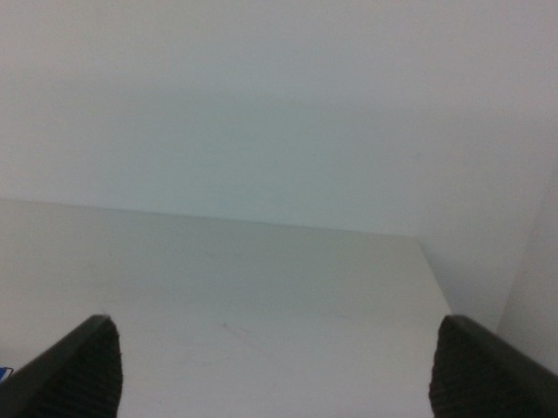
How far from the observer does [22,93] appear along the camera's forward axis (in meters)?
0.604

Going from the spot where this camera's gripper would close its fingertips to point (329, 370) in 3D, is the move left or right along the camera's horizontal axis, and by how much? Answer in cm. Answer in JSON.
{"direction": "right", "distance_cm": 4.2}

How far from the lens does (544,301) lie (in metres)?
0.663

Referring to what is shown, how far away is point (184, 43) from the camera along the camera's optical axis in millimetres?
583

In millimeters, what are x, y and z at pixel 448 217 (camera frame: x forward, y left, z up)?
(680, -213, -11)

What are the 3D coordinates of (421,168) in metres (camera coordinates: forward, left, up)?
(0.653, -0.173, 0.049)

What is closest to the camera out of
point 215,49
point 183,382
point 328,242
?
point 183,382

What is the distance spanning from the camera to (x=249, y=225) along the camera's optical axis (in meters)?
0.684

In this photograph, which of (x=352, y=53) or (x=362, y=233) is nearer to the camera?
(x=352, y=53)

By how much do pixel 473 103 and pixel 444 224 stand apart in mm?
155

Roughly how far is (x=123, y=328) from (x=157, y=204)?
0.752 feet

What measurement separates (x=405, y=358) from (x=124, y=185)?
39.1 centimetres

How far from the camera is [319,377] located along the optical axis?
43.6cm

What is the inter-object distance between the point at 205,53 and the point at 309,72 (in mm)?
120

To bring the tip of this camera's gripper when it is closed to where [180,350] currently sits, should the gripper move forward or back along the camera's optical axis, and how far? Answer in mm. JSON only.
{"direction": "forward", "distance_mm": 329}

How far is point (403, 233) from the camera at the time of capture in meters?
0.688

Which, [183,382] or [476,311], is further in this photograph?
[476,311]

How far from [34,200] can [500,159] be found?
584 mm

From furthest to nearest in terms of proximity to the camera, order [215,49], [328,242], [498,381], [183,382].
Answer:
[328,242]
[215,49]
[183,382]
[498,381]

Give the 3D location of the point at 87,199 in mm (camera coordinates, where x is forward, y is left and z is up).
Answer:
(660, 245, 13)

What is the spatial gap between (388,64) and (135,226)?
1.171 feet

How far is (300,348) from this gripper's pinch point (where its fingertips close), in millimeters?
360

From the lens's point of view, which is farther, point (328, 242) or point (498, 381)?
point (328, 242)

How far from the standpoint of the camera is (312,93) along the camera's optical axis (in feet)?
2.001

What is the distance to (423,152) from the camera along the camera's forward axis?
0.644 metres

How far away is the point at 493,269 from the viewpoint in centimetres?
71.1

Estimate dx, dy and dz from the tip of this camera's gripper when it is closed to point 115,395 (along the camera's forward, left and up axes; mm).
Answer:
(-11, 34, -6)
